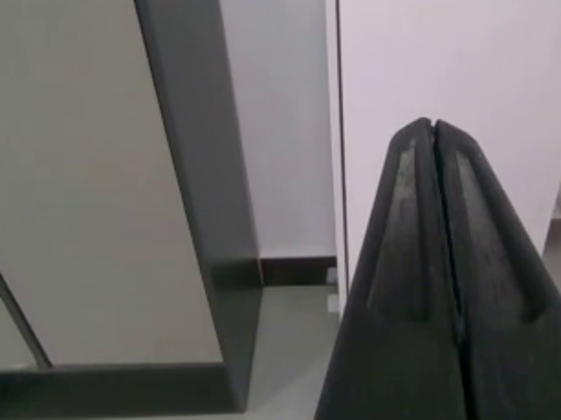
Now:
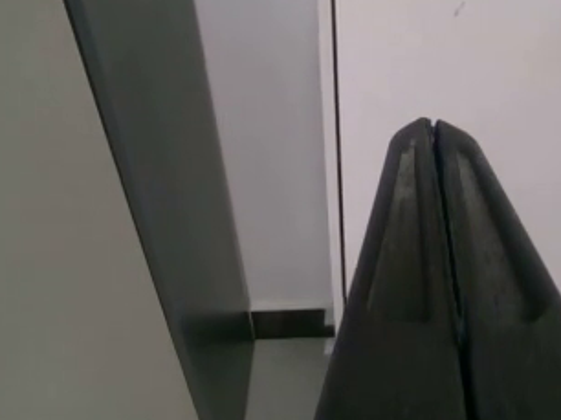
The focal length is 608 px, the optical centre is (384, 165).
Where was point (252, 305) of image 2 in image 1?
[261, 252]
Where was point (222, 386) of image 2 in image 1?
[236, 313]
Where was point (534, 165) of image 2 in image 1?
[504, 93]
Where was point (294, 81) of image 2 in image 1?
[301, 39]
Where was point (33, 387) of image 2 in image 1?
[74, 300]
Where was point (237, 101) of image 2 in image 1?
[250, 58]
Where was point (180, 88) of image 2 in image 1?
[204, 37]
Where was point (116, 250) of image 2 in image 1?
[152, 166]
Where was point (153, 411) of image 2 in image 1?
[176, 326]
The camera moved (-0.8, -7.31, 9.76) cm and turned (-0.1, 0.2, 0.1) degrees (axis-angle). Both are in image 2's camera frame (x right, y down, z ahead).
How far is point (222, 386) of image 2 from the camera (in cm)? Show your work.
Match in image 1: (236, 313)
Lens distortion: small
With the camera's turn undone = (236, 313) rotated by (0.1, -0.2, -0.1) degrees = (234, 312)
Shift in y = 312 − 386 = -74 px
Pixels from centre = 312 − 165 = 147 px
Depth = (focal length × move down − pixels from centre × move ahead) ÷ shift = (608 × (-7.31) − 147 × 9.76) ÷ (-74) = (-4444.48 − 1434.72) ÷ (-74) = -5879.2 ÷ (-74) = 79.4 cm
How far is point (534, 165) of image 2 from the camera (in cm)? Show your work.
Match in image 1: (504, 93)
Lens distortion: small
With the camera's turn undone = (504, 93) rotated by (0.1, -0.2, -0.1) degrees = (502, 92)
Shift in y = 92 − 165 = -73 px
Pixels from centre = 92 − 165 = -73 px
Depth = (focal length × move down − pixels from centre × move ahead) ÷ shift = (608 × (-7.31) − (-73) × 9.76) ÷ (-73) = (-4444.48 − (-712.48)) ÷ (-73) = -3732 ÷ (-73) = 51.1 cm
